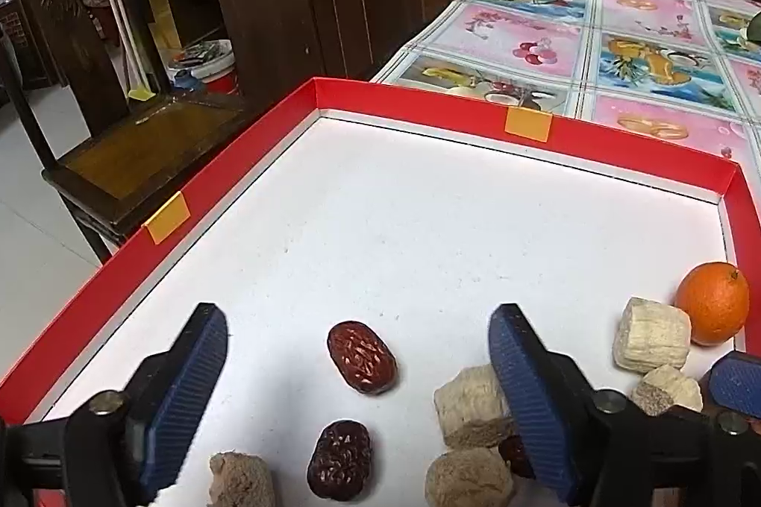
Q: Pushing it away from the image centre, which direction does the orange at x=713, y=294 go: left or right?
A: Right
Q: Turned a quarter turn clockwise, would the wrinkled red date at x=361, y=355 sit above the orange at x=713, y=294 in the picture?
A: Yes
